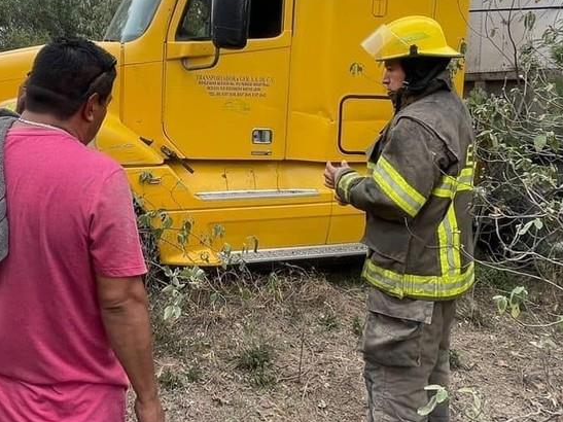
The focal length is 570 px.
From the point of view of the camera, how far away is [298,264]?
16.2 ft

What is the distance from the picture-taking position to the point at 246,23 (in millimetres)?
3533

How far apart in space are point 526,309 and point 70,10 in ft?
40.4

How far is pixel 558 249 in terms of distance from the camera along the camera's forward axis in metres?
4.59

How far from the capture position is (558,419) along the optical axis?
317 centimetres

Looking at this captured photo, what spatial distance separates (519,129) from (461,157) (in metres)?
2.63

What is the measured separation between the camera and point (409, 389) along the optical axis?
238cm

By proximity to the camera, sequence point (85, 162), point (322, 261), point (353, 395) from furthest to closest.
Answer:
1. point (322, 261)
2. point (353, 395)
3. point (85, 162)

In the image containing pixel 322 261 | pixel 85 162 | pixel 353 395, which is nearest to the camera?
pixel 85 162

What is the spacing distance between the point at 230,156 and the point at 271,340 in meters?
1.29

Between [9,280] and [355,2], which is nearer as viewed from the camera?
[9,280]

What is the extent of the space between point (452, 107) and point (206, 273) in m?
2.56

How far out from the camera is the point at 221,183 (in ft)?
13.4

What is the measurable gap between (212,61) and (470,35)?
282cm

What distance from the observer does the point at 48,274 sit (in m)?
1.27

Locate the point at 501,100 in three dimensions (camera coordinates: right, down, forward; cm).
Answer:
(169, -88, 450)

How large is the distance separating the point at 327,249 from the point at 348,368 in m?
1.07

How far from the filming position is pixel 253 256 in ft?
13.5

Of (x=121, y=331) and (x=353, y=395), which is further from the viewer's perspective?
(x=353, y=395)

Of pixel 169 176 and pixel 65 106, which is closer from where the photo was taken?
pixel 65 106

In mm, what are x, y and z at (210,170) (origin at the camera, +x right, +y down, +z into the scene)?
(-530, -309, 4112)

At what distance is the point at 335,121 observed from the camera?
4.25 meters

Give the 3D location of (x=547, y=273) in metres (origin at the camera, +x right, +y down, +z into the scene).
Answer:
(2.16, 0.47, 5.04)
